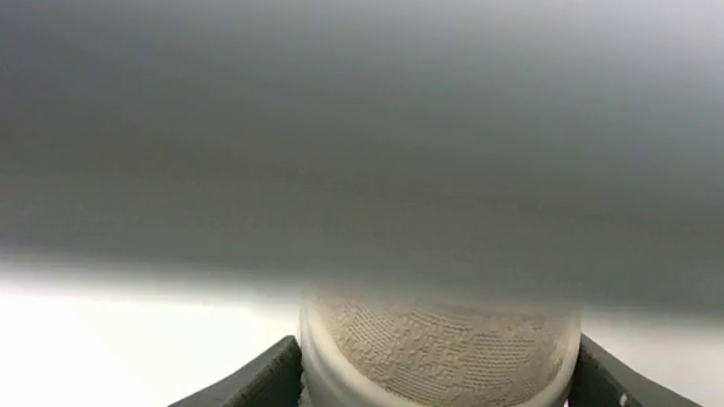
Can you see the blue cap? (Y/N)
N.
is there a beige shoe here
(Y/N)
Y.
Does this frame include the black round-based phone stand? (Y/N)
N.
